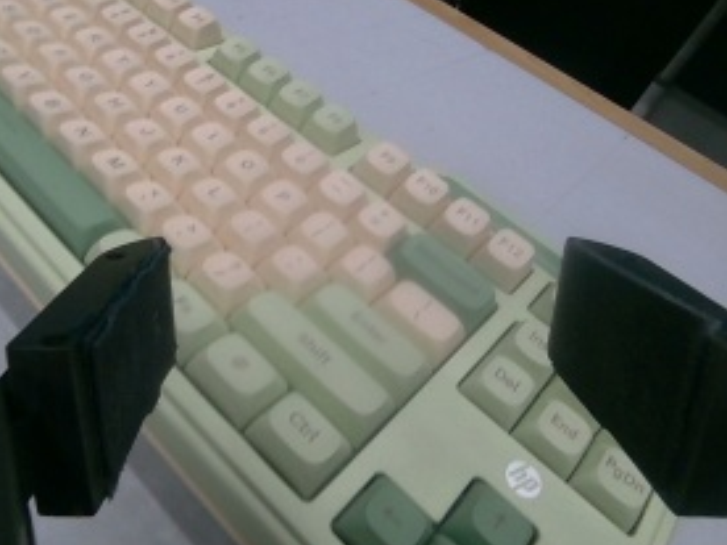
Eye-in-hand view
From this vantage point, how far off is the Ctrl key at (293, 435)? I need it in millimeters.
Approximately 140 mm
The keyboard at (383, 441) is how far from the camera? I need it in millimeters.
Approximately 151 mm
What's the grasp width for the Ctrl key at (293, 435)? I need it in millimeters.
Approximately 22 mm
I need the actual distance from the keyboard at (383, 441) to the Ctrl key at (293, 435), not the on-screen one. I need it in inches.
Approximately 1.0 in
